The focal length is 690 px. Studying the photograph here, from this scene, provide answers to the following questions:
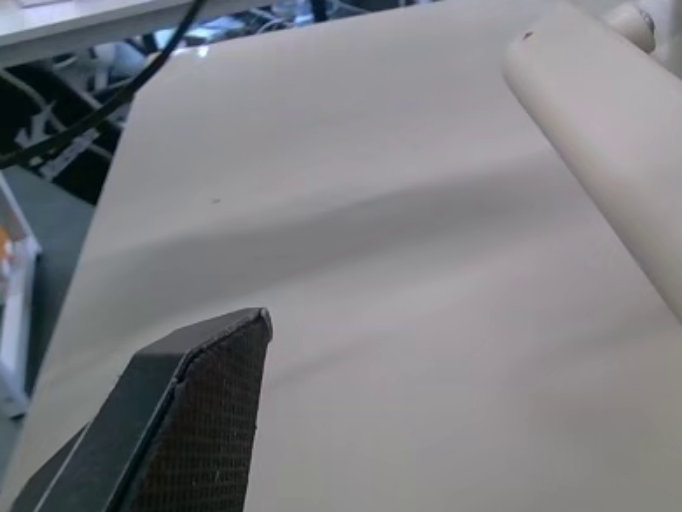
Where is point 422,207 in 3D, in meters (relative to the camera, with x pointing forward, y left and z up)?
(0.398, -0.048, 0.028)

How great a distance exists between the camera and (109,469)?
6.4 cm

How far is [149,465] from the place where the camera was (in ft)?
0.214

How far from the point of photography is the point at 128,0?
1.038 metres

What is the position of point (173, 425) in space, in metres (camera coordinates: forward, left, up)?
(0.070, 0.017, -0.017)

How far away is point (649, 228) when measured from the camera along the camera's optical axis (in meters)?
0.098

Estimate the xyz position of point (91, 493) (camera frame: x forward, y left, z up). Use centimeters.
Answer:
(6.2, 2.2, -2.1)

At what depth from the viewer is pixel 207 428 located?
7.8 centimetres

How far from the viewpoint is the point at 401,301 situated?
0.328 metres

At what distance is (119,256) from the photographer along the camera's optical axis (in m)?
0.429

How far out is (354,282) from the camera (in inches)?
13.76

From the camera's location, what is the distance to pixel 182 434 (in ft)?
0.236
